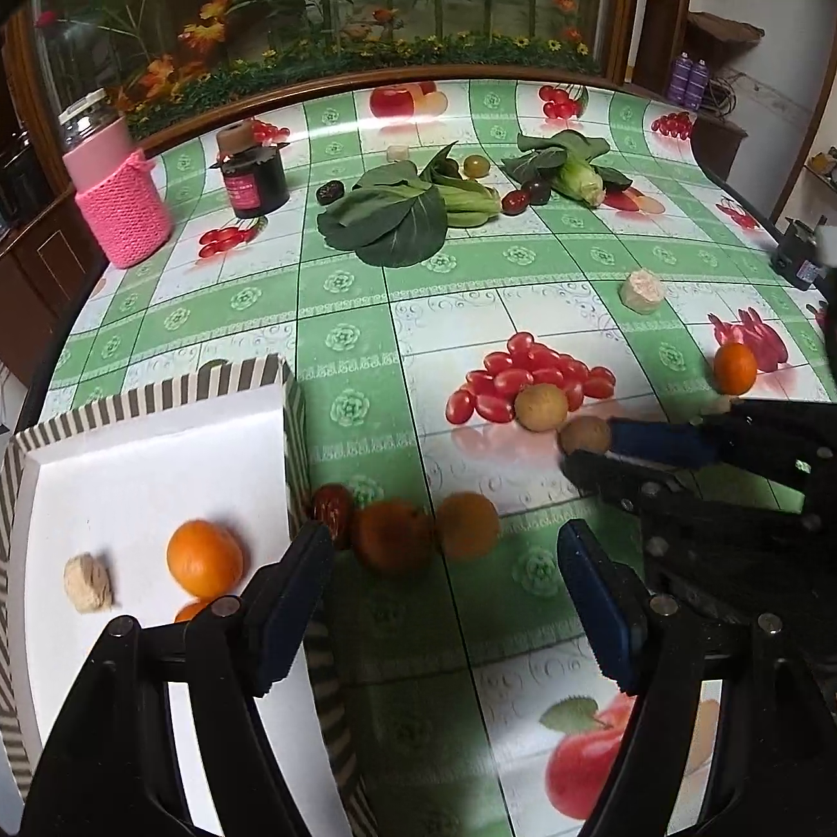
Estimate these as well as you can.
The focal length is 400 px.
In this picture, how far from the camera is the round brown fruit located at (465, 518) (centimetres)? 14.7 cm
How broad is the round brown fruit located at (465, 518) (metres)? 0.024 m
